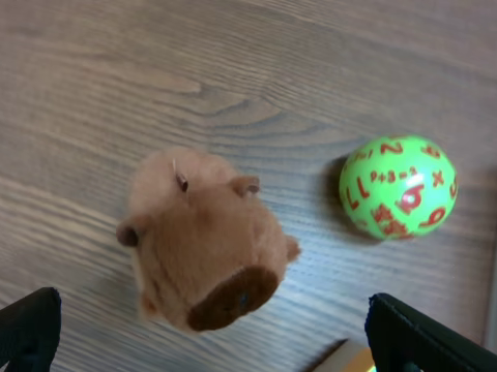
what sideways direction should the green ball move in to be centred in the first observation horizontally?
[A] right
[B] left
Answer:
B
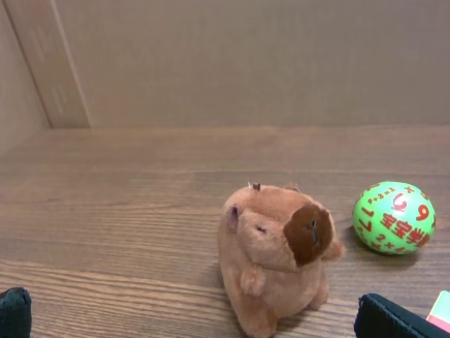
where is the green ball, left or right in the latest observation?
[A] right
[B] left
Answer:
A
